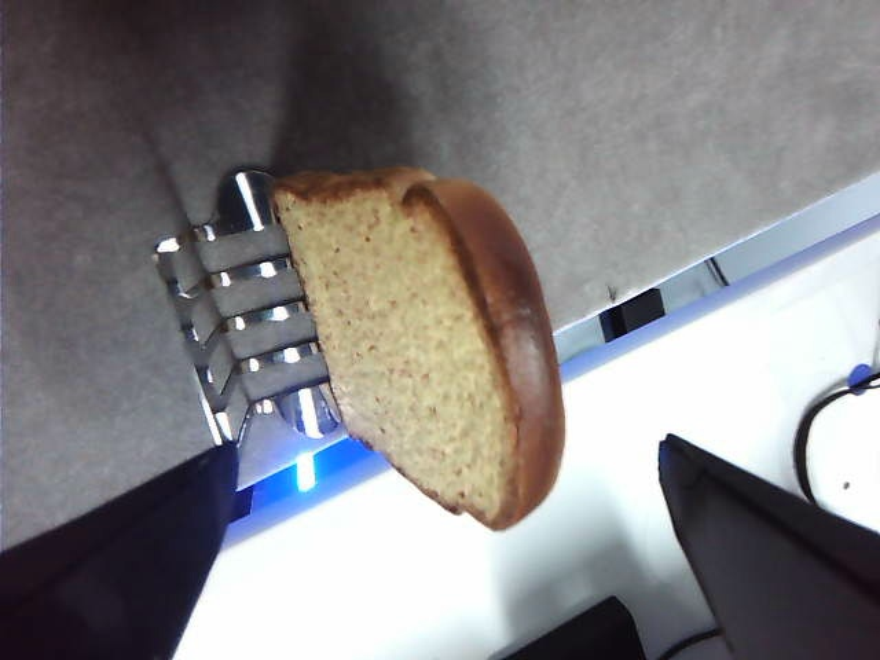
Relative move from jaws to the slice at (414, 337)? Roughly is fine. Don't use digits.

Left ten millimetres; up seven millimetres; forward fifty-three millimetres.

